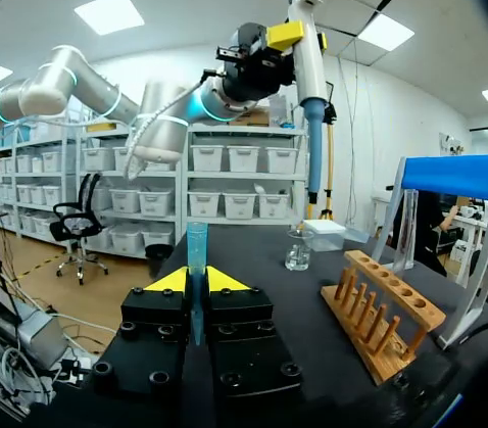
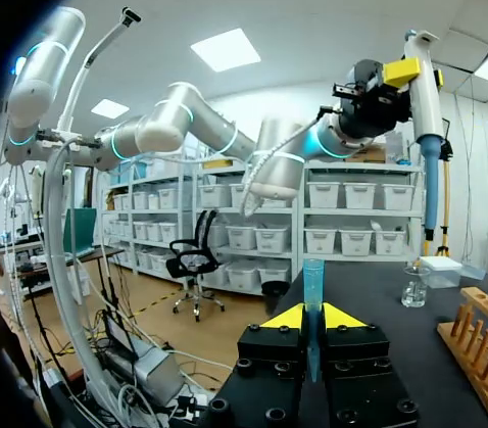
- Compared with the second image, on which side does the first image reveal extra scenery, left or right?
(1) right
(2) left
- (1)
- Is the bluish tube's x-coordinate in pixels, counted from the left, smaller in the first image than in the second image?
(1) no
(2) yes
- (2)
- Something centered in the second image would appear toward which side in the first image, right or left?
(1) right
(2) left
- (2)
